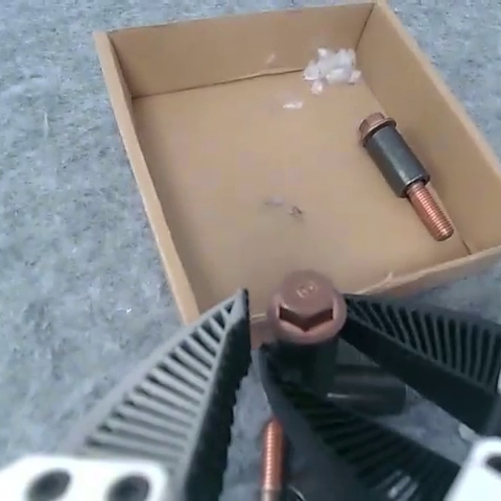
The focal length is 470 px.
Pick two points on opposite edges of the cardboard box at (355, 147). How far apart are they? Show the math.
True span ≈ 15.4 cm
Opposite edges: (135, 180), (477, 130)
Span in the image = sqrt((477 - 135)^2 + (180 - 130)^2) = 346 px
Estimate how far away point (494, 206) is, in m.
0.215
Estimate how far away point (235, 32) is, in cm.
24.2
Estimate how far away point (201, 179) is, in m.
0.233
